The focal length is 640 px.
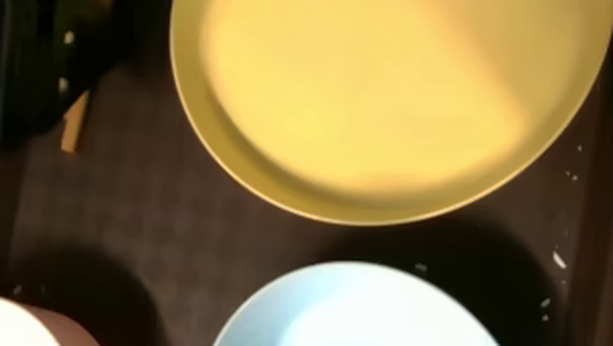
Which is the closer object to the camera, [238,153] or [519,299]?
[519,299]

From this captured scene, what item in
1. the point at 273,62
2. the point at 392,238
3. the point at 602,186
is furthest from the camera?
the point at 273,62

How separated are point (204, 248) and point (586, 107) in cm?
17.4

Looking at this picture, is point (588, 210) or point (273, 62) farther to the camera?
point (273, 62)

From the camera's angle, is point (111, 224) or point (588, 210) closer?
point (588, 210)

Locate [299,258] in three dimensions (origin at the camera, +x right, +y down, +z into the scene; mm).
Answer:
(-4, 38, 289)

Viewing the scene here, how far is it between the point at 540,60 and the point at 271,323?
15.1cm

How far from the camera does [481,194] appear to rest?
0.26 meters

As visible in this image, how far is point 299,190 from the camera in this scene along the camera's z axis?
28.7cm

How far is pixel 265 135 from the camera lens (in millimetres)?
297

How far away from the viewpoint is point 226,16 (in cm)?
30.9

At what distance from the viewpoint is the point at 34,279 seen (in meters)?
0.33

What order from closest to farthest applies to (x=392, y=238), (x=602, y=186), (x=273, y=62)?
(x=602, y=186), (x=392, y=238), (x=273, y=62)

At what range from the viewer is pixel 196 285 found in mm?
301

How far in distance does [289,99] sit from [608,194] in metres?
0.14

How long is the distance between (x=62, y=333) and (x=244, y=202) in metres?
0.10

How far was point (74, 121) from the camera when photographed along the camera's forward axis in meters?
0.33

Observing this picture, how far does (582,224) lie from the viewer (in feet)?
0.84

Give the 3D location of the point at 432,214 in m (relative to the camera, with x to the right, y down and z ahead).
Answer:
(0.049, 0.017, 0.260)

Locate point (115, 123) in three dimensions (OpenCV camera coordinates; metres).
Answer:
(-0.099, -0.026, 0.326)

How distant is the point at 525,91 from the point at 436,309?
0.09 metres

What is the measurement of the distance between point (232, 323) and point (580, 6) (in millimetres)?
182

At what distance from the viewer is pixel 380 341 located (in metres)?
0.27
